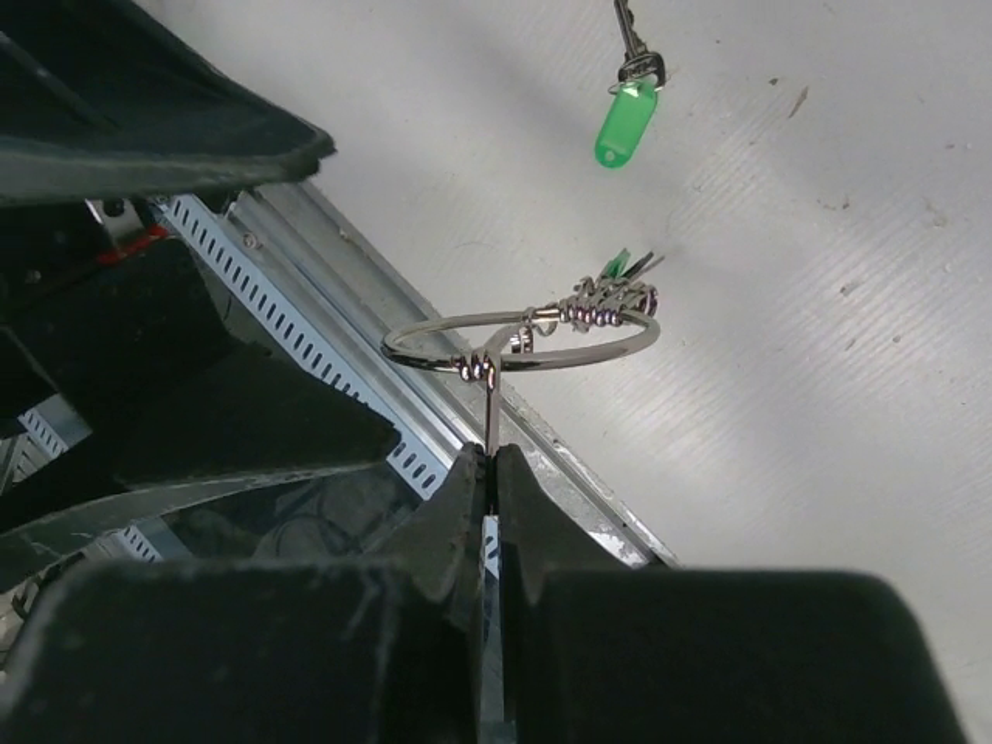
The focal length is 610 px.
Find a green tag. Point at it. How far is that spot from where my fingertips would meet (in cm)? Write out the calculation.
Where the fingertips would meet: pixel (492, 448), depth ≈ 14.9 cm
Green tag: pixel (636, 101), depth ≈ 32.5 cm
Forward = object depth - fingertip depth = 32.5 - 14.9 = 17.6 cm
Right of the fingertips ≈ 7.6 cm
Down from the fingertips ≈ -16.7 cm
Straight-line distance = √(forward² + right² + down²) = √(17.6² + 7.6² + (-16.7)²) = 25.4 cm
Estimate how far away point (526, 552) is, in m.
0.077
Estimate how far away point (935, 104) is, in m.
0.278
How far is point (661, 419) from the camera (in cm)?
37.6
